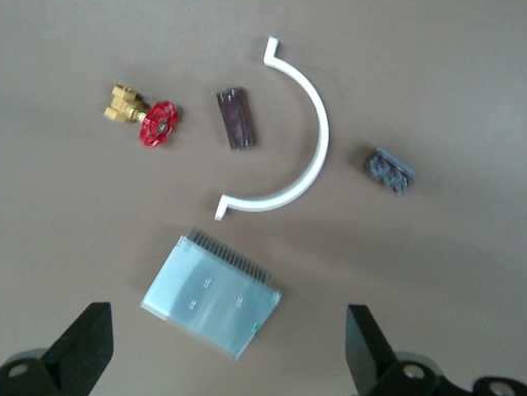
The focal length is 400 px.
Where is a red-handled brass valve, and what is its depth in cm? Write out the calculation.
Location: (158, 119)
Endpoints: (109, 106), (172, 129)
Apparent span = sqrt((172 - 109)^2 + (129 - 106)^2) = 67 px
True span ≈ 7.1 cm
Depth = focal length * true span / apparent span = 400 * 7.1 / 67 = 42.4 cm
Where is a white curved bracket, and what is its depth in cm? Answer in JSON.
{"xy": [269, 202], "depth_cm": 43.6}
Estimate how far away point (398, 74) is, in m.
0.414
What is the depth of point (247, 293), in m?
0.445
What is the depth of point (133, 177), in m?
0.459
